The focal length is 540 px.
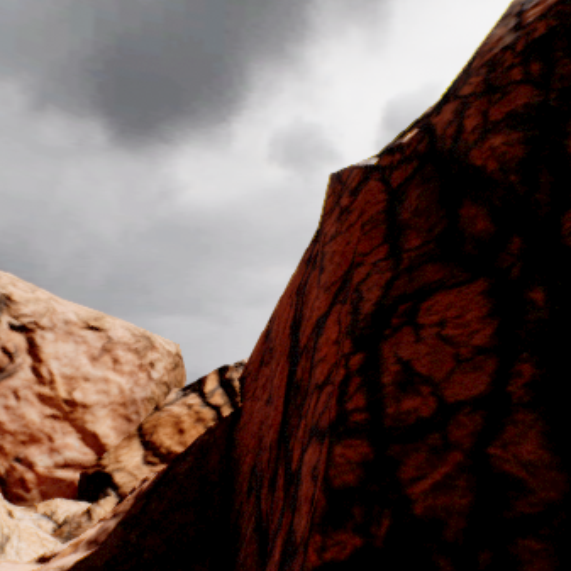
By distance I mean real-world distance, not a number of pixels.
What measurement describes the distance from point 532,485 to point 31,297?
42332mm

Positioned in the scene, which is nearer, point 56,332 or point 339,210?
point 339,210

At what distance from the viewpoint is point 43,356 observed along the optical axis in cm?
3806

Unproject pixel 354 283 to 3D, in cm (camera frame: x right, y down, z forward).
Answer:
(88, 2, 754)

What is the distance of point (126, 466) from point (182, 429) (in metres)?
4.69

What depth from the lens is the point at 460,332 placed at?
6.03 metres

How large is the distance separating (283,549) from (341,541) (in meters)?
1.73

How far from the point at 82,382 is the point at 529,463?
127 feet

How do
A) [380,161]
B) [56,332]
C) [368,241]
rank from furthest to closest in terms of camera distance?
1. [56,332]
2. [380,161]
3. [368,241]

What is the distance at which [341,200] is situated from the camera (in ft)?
34.1

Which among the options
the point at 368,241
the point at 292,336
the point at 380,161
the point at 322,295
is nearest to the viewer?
the point at 368,241

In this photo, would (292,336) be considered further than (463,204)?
Yes

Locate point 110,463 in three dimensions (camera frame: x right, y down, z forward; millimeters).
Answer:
(-12402, 12684, 36062)

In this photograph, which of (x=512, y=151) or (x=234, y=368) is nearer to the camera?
(x=512, y=151)

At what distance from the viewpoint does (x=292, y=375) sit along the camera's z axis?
9.44 meters

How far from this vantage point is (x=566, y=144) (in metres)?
6.87

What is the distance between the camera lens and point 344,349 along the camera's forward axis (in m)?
6.65

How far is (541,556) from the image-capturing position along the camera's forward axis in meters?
4.24

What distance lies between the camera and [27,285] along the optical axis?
44623 millimetres

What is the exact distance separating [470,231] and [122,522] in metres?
9.87

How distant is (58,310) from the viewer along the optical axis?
4091 centimetres

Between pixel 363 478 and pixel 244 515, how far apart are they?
6.06m

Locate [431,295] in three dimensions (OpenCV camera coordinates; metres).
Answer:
(1.64, 0.16, 6.62)
